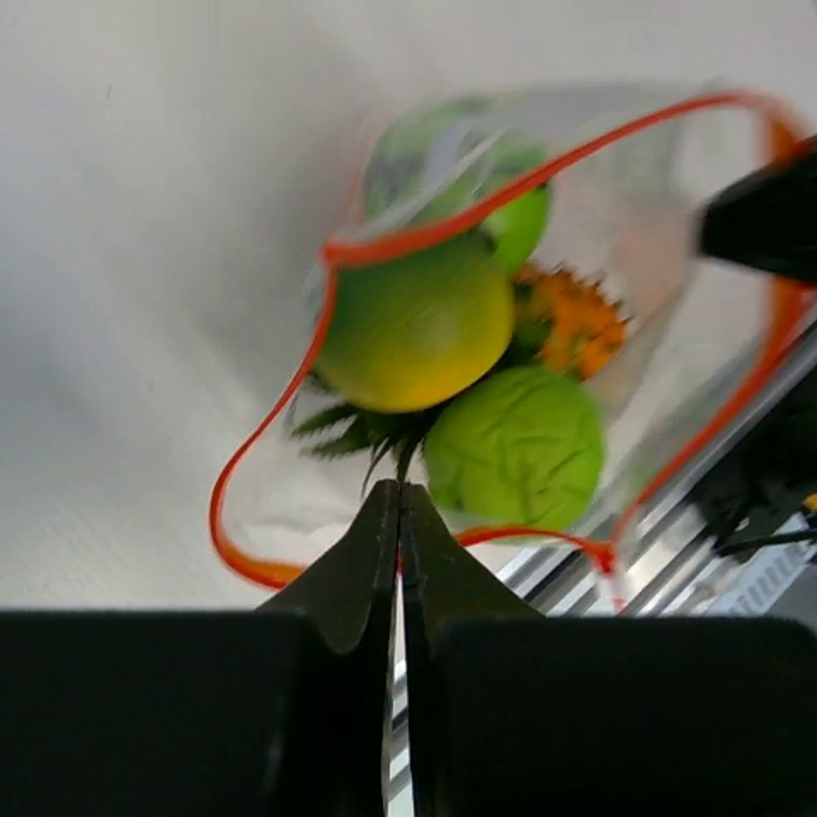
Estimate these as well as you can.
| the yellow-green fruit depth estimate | 8.4 in |
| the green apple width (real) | 2.7 in |
